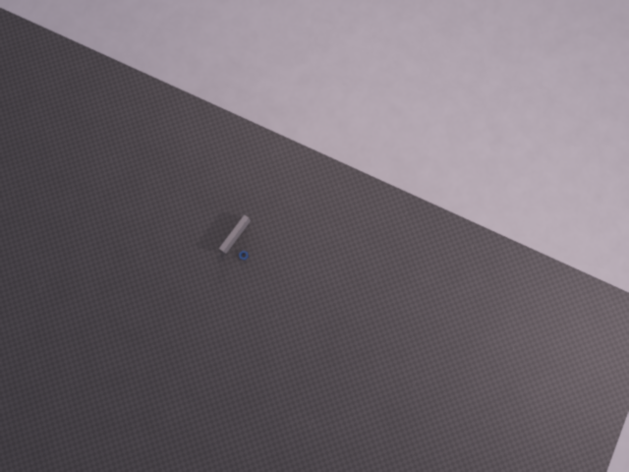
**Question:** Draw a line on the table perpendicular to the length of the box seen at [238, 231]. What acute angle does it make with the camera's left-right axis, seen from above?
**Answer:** Approximately 35°.

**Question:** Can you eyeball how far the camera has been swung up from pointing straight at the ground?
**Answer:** Approximately 9°.

